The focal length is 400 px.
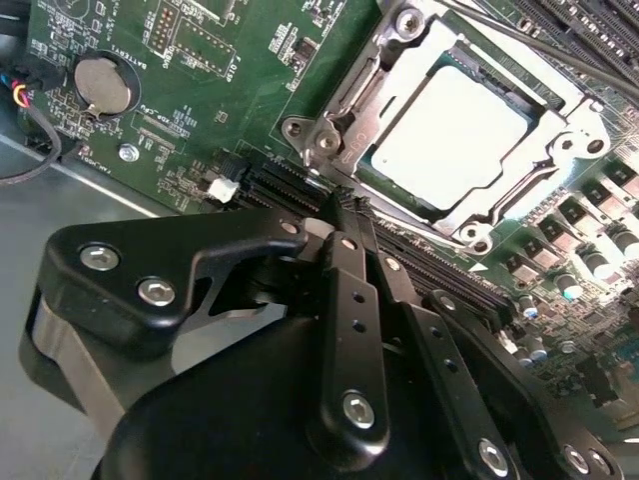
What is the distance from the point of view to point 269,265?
0.107m

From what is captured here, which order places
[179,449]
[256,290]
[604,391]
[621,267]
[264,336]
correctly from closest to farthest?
[179,449], [264,336], [256,290], [621,267], [604,391]

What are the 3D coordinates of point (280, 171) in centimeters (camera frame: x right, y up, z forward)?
(-1.5, 2.6, 15.7)

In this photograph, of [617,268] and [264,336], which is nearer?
[264,336]

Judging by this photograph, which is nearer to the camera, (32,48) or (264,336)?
(264,336)

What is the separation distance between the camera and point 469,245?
16.7 cm

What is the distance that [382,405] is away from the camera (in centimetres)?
6.5

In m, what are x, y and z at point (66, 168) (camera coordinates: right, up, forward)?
(-0.103, 0.028, 0.160)

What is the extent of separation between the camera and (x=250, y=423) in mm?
60

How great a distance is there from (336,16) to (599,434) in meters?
0.229

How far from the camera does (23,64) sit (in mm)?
135

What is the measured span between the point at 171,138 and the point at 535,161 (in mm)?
139

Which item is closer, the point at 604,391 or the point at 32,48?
the point at 32,48

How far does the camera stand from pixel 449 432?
0.067 metres

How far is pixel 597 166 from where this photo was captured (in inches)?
5.75

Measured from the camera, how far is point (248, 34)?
0.131 metres

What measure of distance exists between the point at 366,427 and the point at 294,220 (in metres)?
0.067

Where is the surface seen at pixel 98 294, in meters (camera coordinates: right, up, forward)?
(-0.036, -0.009, 0.065)

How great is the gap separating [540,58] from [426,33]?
39 mm

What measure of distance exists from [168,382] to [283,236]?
0.172 feet

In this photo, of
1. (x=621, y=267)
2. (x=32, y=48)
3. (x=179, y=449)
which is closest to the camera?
(x=179, y=449)

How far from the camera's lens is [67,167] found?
0.161 metres
